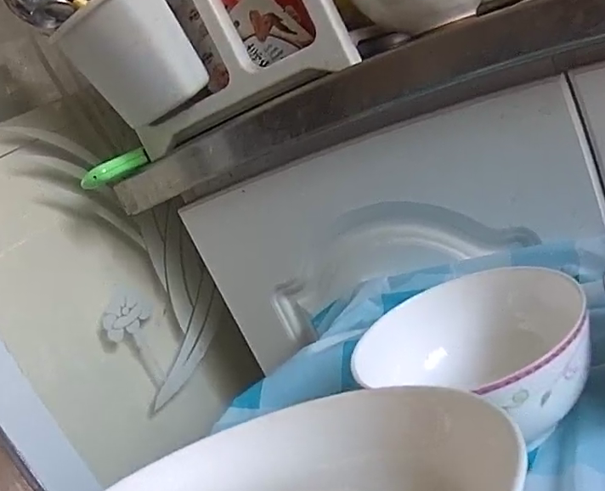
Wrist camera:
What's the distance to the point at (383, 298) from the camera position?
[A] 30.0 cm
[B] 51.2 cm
B
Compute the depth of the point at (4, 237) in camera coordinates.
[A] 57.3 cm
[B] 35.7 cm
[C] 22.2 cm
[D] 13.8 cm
A
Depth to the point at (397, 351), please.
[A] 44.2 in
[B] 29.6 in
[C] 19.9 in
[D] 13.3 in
D
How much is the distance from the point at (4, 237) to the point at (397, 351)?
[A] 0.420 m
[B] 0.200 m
A
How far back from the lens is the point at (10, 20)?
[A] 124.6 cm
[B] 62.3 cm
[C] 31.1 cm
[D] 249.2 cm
B
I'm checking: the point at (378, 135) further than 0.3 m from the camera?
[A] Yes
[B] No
A
